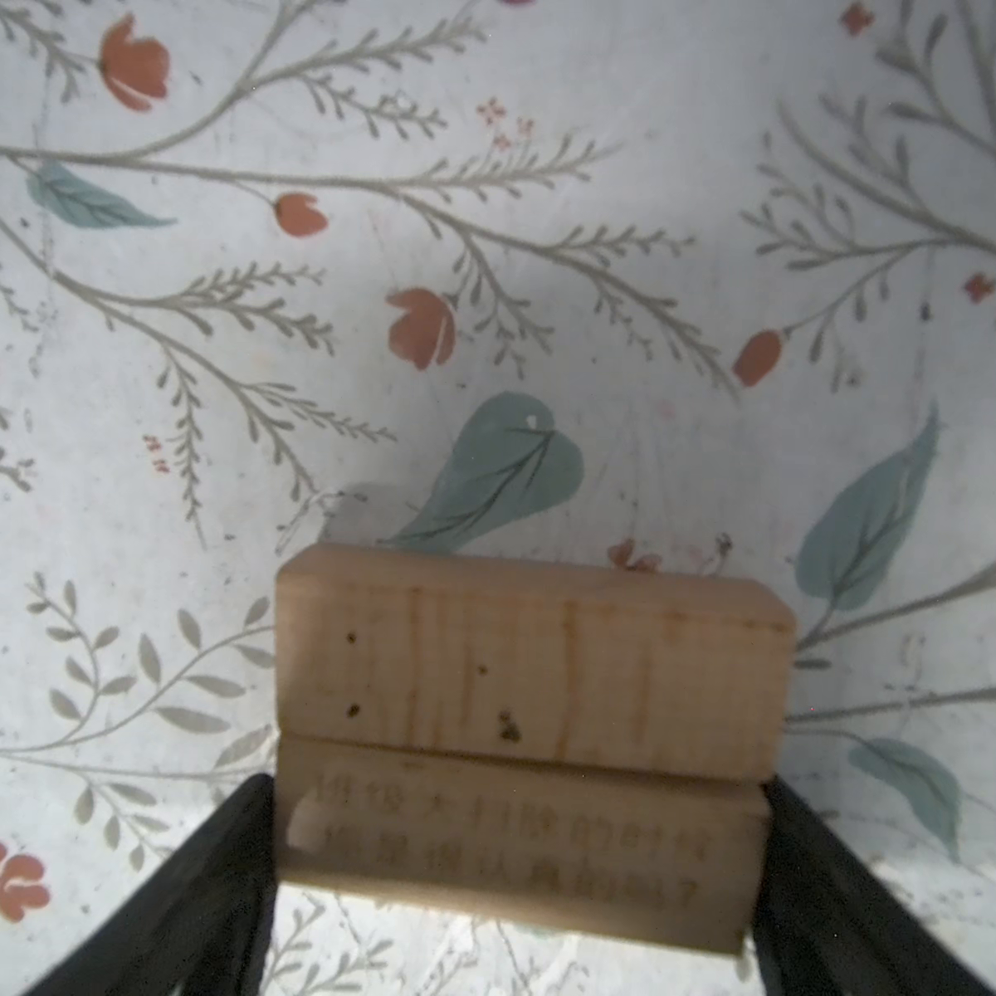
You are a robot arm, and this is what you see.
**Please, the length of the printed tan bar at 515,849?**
2.9 inches

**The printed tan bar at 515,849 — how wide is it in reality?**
0.9 inches

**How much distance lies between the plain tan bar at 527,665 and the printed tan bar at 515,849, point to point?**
1.1 inches

